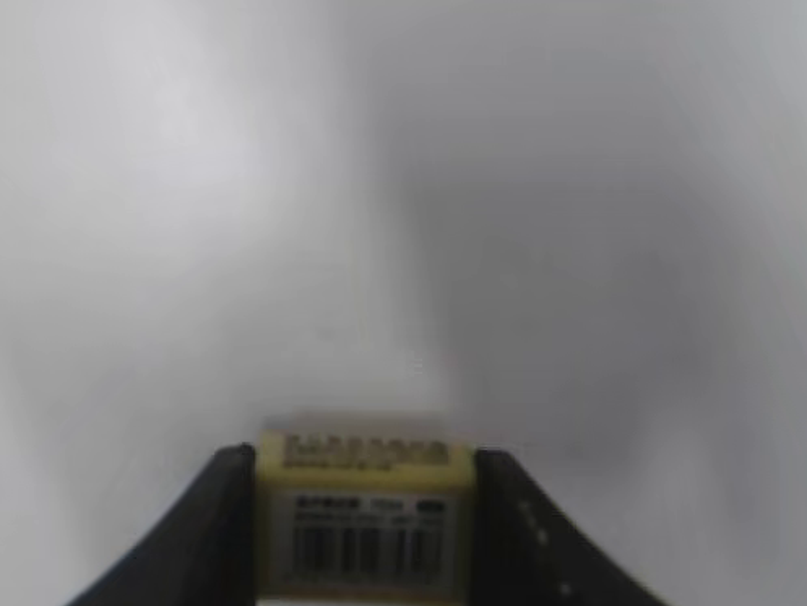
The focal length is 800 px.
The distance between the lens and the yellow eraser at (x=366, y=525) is 4.3 inches.
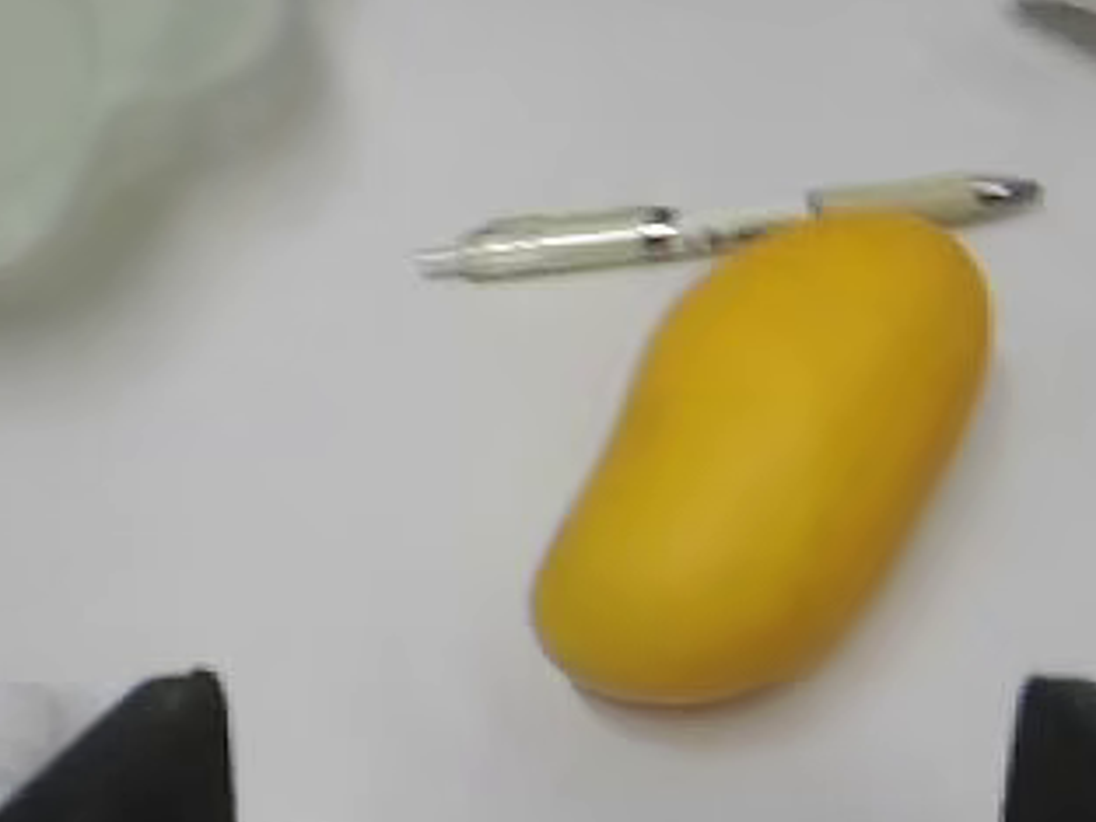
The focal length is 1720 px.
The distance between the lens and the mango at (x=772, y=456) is 12.7 inches.
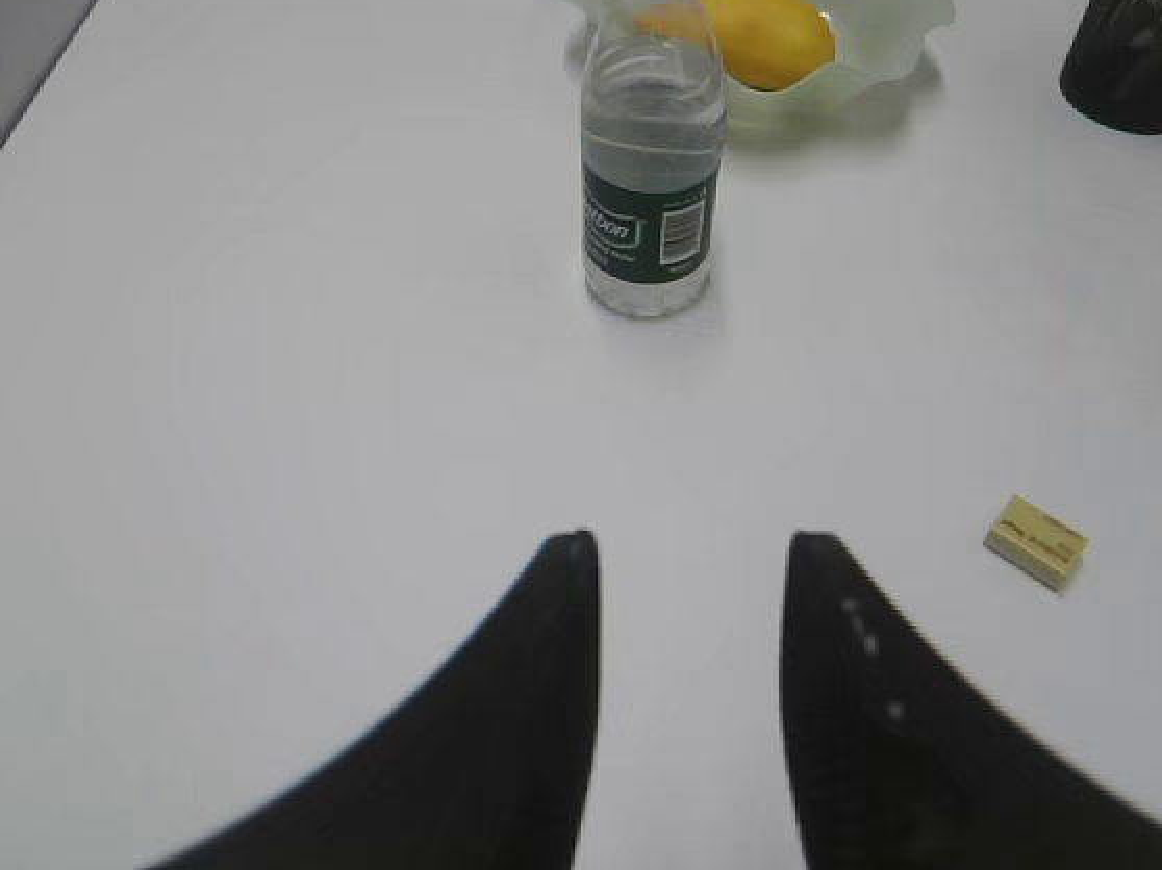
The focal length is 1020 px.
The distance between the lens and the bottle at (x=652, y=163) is 15.8 inches.
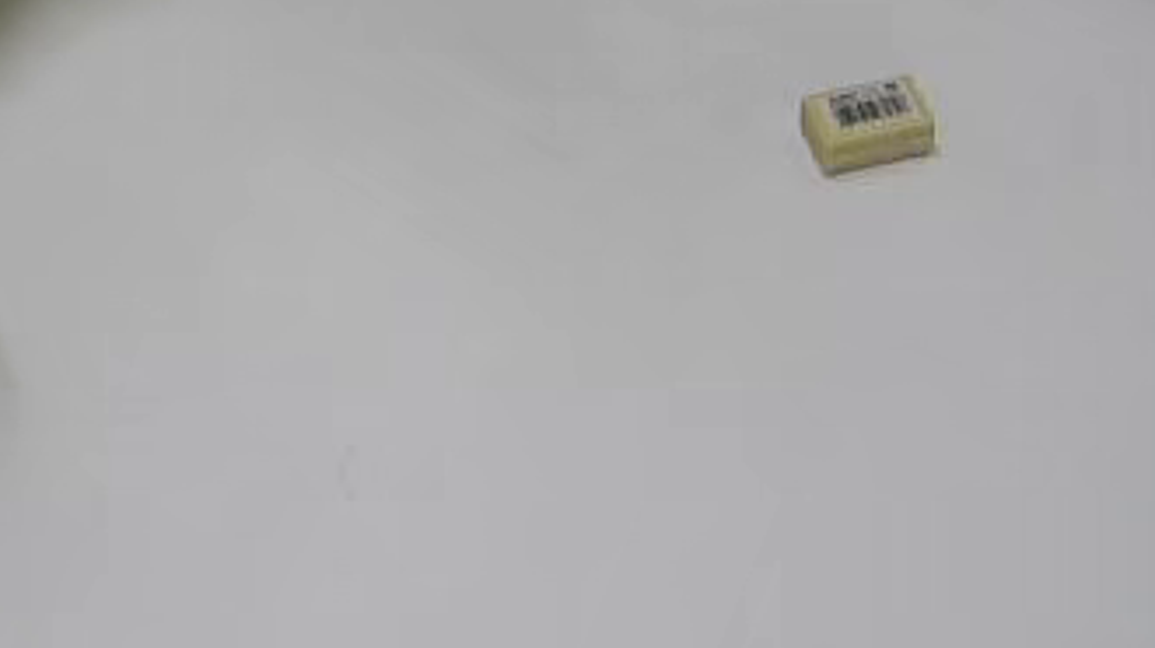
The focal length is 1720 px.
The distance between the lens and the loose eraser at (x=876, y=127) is 18.4 inches.
